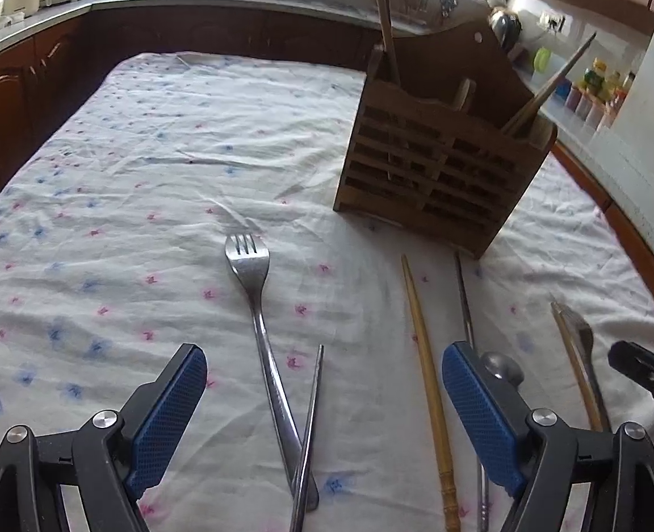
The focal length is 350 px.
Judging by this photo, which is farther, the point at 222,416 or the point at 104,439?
the point at 222,416

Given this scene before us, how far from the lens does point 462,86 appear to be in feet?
0.766

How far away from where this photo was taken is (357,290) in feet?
0.795

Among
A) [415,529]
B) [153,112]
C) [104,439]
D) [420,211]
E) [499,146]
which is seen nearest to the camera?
[104,439]

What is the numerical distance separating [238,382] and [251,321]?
41 millimetres

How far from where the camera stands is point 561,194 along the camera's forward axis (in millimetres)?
452

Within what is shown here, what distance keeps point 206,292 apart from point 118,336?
63mm

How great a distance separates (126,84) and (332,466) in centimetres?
52.6

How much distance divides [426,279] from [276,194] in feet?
0.468

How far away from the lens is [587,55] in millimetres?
956

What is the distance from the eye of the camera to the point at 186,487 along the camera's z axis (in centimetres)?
13.4

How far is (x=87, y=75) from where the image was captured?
99.5 cm

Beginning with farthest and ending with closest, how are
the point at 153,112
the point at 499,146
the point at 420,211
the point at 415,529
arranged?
1. the point at 153,112
2. the point at 420,211
3. the point at 499,146
4. the point at 415,529

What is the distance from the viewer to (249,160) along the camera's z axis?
31.8 centimetres

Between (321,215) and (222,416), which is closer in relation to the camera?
(222,416)

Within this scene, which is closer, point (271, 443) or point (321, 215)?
point (271, 443)

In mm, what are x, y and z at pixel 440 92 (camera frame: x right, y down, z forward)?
(96, -145, 257)

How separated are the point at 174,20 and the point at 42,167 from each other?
3.530 ft

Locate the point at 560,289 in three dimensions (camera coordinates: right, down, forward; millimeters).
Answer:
(235, 26, 296)

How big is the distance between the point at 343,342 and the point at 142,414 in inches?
5.86

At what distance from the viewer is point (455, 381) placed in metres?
0.106

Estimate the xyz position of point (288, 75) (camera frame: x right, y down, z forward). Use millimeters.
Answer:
(-60, -297, 488)

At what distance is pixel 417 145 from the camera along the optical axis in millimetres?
242
